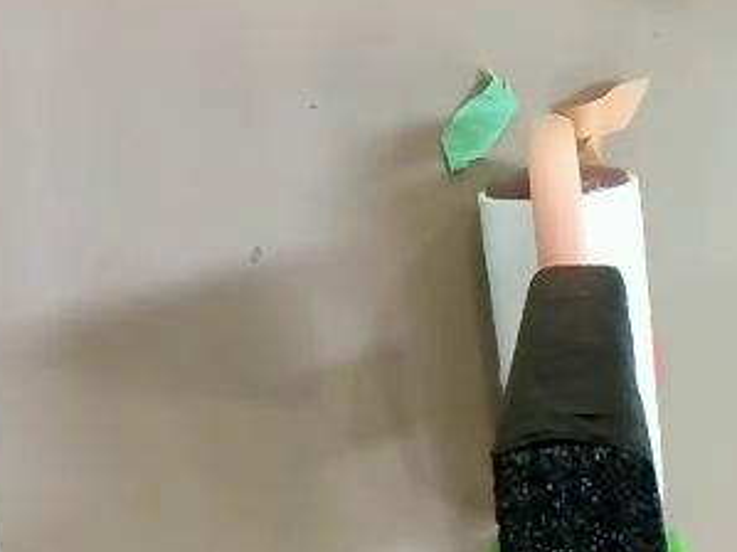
viewer distance to the spot at <476, 311> ... 26.6 cm
the orange scrap depth from viewpoint ... 29.2 cm
Distance (the green scrap at <472, 126>, the spot at <420, 466>) ... 10.1 cm
the spot at <346, 464> depth estimate ... 24.0 cm
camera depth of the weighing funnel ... not in frame
